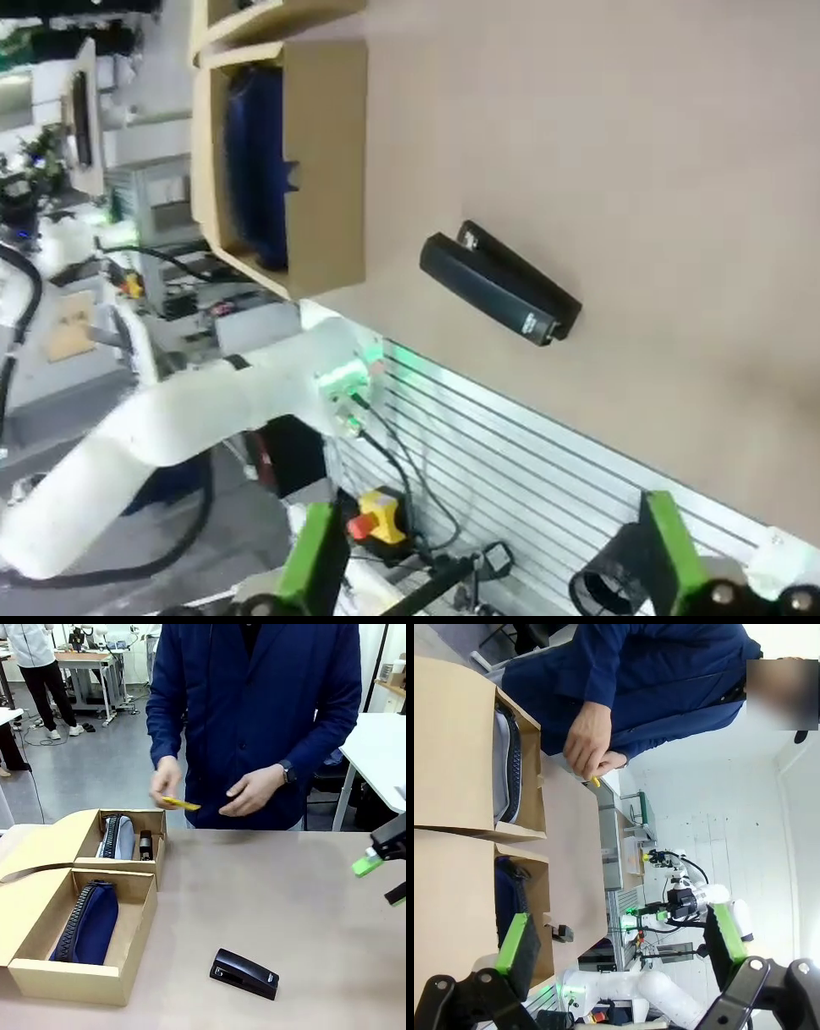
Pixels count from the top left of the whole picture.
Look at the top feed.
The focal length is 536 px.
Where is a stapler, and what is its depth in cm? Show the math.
Pixel: (499, 284)
Edges: (432, 235), (568, 332)
Span in the image = √((568 - 432)² + (332 - 235)²) = 167 px
Physical span ≈ 11.9 cm
Distance from the camera = focal length × physical span / span in the image = 536 × 11.9 / 167 = 38.2 cm
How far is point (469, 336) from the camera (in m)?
0.455
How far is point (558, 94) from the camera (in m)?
0.319
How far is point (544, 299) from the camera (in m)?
0.360
